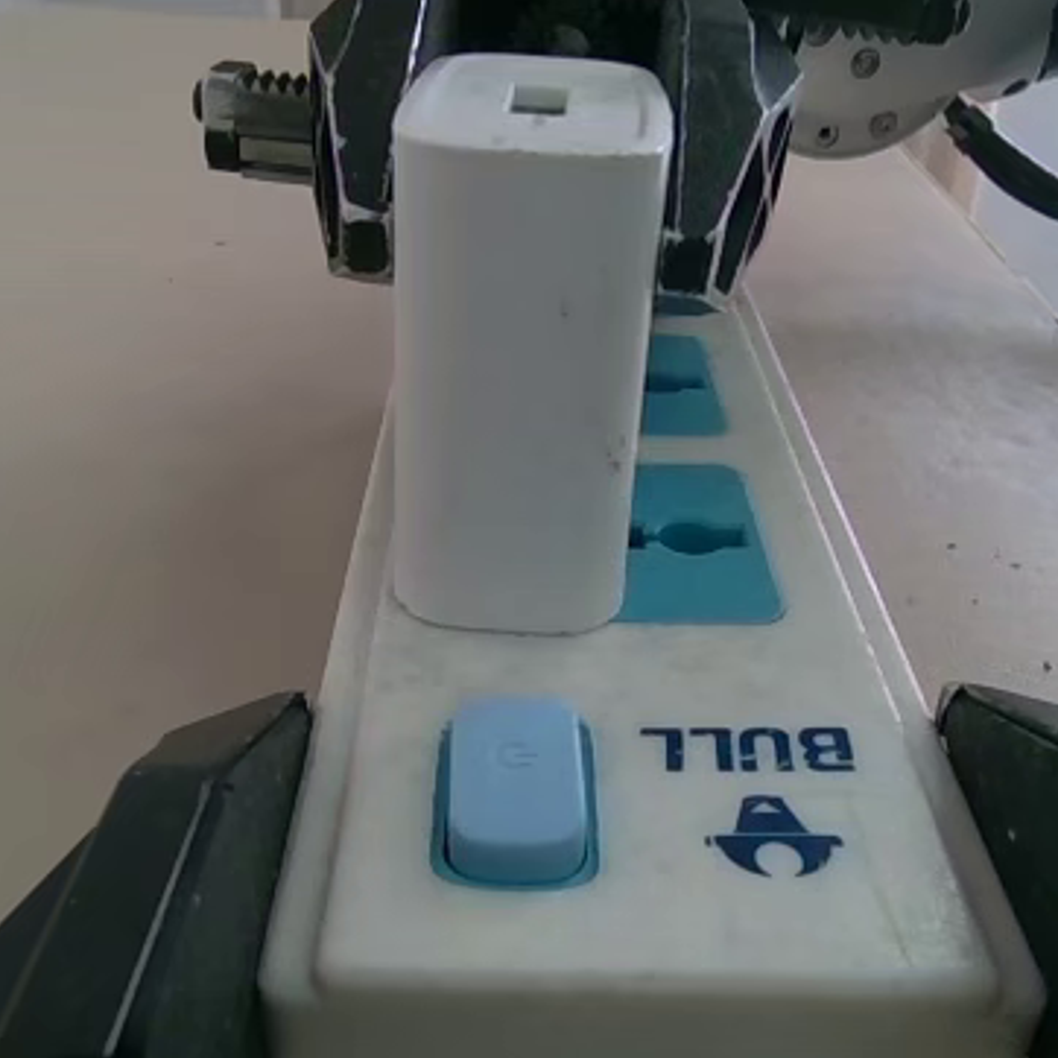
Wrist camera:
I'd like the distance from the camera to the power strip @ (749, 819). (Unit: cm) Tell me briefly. From the lens, the power strip @ (749, 819) is about 9.5 cm away.
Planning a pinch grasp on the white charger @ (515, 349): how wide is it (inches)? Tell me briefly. The real width of the white charger @ (515, 349) is roughly 0.9 in.
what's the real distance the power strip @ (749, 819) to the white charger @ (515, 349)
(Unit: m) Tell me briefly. The 3D distance between the power strip @ (749, 819) and the white charger @ (515, 349) comes to 0.044 m.
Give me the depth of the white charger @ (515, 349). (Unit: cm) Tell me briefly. The camera sees the white charger @ (515, 349) at a depth of 9.8 cm.
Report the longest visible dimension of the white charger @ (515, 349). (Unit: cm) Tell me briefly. At its longest, the white charger @ (515, 349) measures roughly 5.4 cm.
